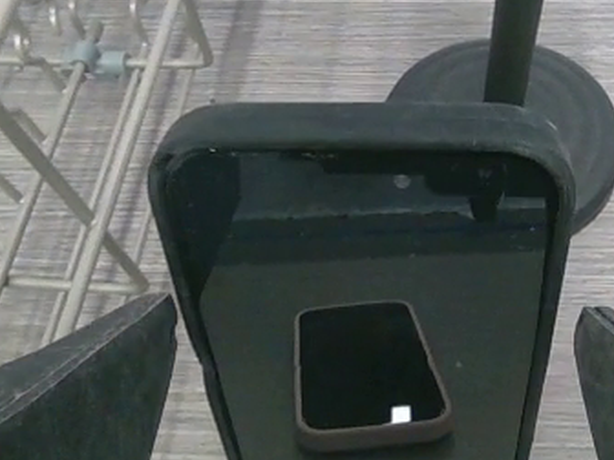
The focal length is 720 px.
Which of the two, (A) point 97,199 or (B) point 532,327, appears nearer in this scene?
(B) point 532,327

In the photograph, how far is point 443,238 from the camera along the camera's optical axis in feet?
0.413

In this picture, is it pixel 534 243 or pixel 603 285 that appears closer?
pixel 534 243

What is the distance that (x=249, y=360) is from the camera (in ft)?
0.505

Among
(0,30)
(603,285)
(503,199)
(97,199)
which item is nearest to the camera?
(503,199)

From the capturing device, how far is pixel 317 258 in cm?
13.3

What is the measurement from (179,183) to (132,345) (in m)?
0.031

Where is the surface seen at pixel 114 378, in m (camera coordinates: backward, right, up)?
(-0.123, -0.032, -0.025)

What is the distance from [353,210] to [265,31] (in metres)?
0.280

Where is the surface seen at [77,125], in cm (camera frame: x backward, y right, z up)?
(-36.5, -11.1, 5.1)

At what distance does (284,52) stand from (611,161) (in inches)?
6.84

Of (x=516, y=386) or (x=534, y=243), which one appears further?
(x=516, y=386)

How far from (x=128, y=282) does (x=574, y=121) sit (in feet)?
0.684

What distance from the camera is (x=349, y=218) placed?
0.412 ft

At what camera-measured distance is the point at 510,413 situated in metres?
0.156

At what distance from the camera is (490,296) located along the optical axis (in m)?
0.134

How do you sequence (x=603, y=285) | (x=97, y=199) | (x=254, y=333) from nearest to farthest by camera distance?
1. (x=254, y=333)
2. (x=603, y=285)
3. (x=97, y=199)

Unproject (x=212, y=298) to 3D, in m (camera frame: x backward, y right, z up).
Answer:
(-0.143, -0.018, -0.013)

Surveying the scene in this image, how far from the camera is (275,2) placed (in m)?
0.394

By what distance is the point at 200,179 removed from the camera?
0.408 ft

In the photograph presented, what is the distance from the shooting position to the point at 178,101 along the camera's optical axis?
36.3cm

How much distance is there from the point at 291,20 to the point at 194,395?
20.5cm
